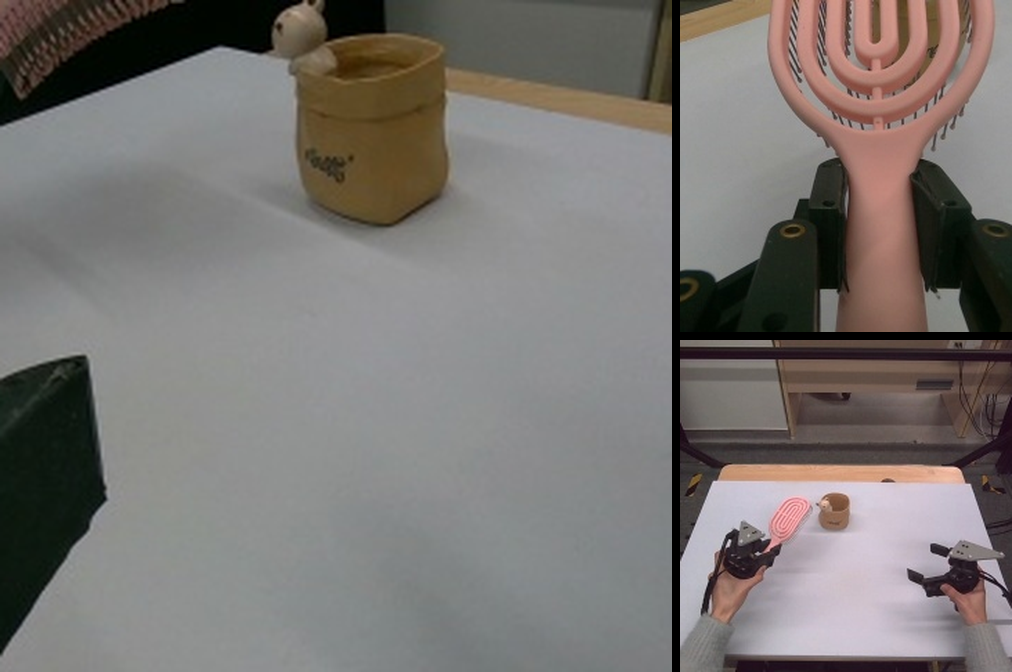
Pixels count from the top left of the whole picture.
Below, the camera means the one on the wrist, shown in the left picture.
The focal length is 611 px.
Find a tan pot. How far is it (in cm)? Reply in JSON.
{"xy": [373, 124], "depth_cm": 28.8}
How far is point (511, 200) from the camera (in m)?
0.33
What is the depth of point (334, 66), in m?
0.30
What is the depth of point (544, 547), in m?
0.17
